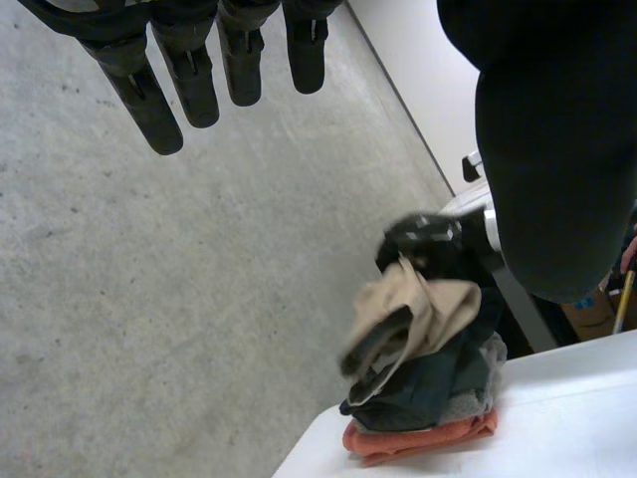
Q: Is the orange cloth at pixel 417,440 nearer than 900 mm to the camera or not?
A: yes
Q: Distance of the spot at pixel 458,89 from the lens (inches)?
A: roughly 93 in
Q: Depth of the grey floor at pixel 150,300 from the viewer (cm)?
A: roughly 70 cm
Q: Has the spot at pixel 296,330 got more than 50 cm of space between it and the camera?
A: yes
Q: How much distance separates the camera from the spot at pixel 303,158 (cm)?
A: roughly 132 cm
